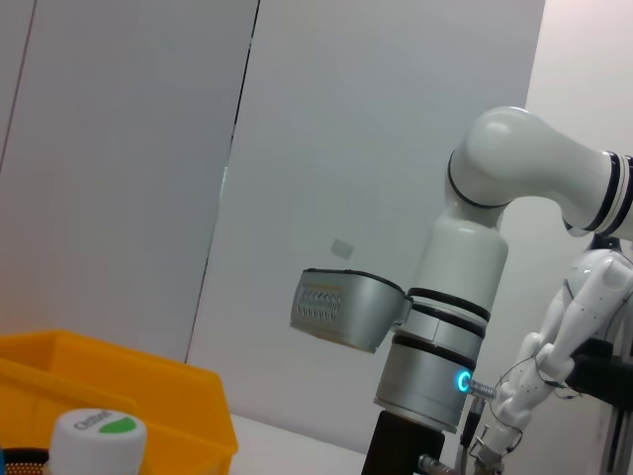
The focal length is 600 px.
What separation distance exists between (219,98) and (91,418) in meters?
0.69

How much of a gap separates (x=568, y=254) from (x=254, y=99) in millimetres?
1912

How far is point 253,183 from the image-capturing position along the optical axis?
0.90 m

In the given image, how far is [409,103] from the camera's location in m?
0.85

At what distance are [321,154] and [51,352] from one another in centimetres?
45.8

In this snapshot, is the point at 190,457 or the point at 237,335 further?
the point at 237,335

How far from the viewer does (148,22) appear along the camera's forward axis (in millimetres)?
662

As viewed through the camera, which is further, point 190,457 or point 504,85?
point 504,85

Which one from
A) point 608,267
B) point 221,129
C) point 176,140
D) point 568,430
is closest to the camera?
point 176,140

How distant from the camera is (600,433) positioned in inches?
83.49

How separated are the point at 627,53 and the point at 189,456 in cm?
250.2

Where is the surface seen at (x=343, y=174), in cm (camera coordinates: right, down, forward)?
(4.8, -9.5, 86.8)

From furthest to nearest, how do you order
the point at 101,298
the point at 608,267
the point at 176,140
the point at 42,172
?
the point at 608,267
the point at 176,140
the point at 101,298
the point at 42,172

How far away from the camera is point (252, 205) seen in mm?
901

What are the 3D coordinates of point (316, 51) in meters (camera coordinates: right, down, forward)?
(0.010, -0.276, 0.887)

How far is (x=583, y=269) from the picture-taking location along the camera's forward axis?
2.01m

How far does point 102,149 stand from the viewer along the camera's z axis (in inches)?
24.53

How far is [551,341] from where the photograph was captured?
2.15 meters

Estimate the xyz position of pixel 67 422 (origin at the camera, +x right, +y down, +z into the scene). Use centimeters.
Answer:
(-8.3, 6.2, 20.8)

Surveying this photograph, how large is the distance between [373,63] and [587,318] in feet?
4.48

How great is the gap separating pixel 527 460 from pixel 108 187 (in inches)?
87.95

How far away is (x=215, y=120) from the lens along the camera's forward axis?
0.85 meters
